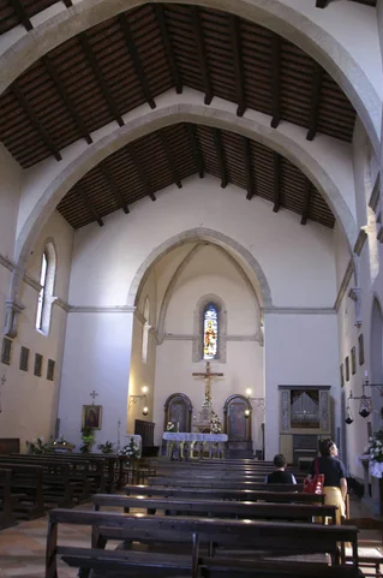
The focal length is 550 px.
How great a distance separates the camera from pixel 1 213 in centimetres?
1473

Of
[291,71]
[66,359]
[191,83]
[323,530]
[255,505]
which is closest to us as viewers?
[323,530]

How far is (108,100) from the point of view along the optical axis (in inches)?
585

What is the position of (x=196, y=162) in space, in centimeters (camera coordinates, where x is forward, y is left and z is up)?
(1996, -17, 456)

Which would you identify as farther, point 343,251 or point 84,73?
point 343,251

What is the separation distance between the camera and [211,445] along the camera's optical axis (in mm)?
21804

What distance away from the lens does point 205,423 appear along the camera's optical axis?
2328cm

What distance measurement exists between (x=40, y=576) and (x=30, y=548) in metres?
1.33

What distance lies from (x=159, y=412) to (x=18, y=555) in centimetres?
1867

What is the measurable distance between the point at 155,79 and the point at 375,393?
10124 millimetres

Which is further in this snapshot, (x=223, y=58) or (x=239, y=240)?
(x=239, y=240)

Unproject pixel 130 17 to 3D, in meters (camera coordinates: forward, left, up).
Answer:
(12.60, 1.40, 6.18)

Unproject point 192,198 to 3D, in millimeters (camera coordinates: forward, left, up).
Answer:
(20689, -40, 3384)

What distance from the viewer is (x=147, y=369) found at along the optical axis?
75.5 feet

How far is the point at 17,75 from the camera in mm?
11822

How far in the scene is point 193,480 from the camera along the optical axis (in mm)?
6822

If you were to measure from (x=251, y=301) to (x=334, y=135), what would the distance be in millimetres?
12323

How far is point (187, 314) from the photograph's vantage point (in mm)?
25591

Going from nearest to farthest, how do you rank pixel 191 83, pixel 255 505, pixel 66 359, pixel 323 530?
pixel 323 530, pixel 255 505, pixel 191 83, pixel 66 359

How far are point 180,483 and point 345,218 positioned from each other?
29.1 ft

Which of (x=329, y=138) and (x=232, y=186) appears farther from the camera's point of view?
(x=232, y=186)

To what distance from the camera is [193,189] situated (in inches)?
818

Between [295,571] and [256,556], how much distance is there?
144 centimetres
